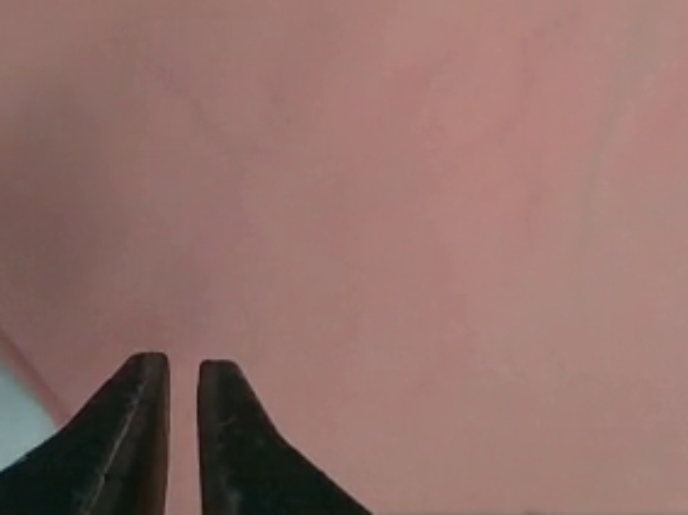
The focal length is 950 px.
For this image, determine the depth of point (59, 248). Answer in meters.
0.195 m
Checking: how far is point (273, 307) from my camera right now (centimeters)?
21.2 cm
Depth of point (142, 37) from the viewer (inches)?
7.5 in
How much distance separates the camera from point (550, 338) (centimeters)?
23.6 cm
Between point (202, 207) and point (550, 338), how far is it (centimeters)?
9.1 cm
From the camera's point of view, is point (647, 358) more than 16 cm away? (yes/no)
yes
